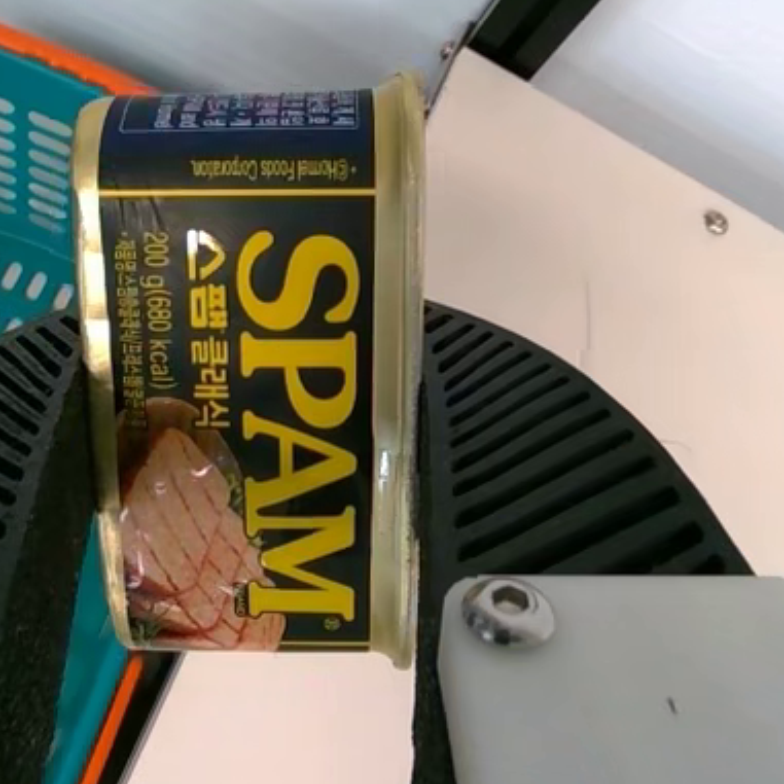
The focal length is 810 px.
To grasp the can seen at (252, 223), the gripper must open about 1.8 inches.
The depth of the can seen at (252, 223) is 4.2 inches.
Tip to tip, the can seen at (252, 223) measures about 3.3 inches.
